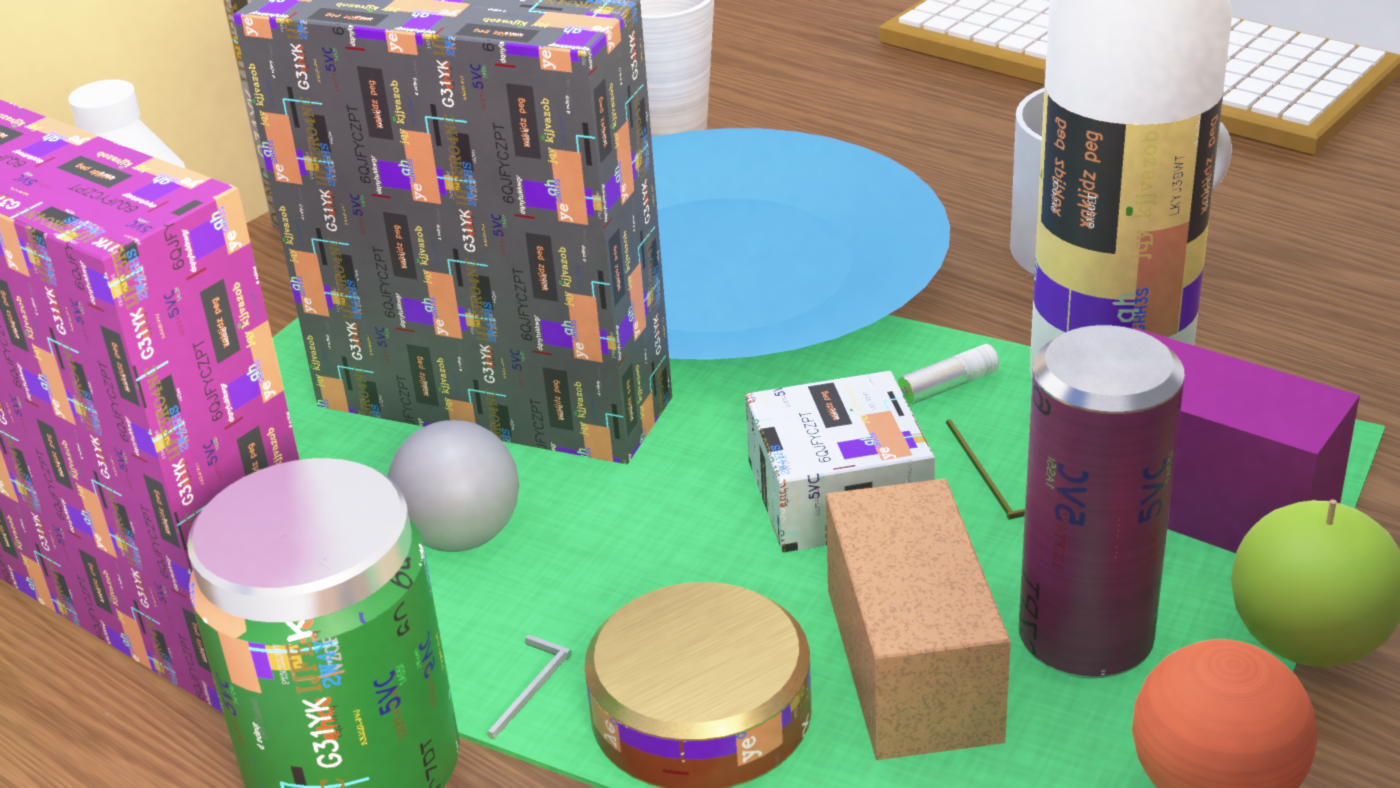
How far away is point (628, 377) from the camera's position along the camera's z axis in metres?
0.824

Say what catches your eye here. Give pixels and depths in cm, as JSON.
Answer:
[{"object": "ball", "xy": [456, 484], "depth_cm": 76.1}, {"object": "hex key", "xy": [535, 683], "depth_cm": 72.0}]

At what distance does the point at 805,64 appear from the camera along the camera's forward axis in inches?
46.98

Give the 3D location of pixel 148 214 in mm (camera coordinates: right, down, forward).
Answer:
(-188, -61, 623)

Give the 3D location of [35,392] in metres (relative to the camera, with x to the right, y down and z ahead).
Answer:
(-0.248, -0.001, 0.682)

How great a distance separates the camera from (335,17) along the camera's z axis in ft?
2.518

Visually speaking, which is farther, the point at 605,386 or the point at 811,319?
the point at 811,319

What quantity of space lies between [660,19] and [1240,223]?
341 mm

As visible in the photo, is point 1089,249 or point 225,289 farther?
point 1089,249

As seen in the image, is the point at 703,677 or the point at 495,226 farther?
the point at 495,226

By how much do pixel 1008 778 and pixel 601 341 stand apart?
0.264 m

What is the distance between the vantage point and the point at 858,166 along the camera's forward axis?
102.9 centimetres

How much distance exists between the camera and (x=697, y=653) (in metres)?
0.684

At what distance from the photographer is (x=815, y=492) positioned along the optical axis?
2.517 feet

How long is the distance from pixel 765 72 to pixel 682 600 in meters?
0.561

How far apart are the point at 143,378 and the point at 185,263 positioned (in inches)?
1.66

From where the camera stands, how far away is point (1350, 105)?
107.3 centimetres

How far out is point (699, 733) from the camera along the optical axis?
65.3 centimetres
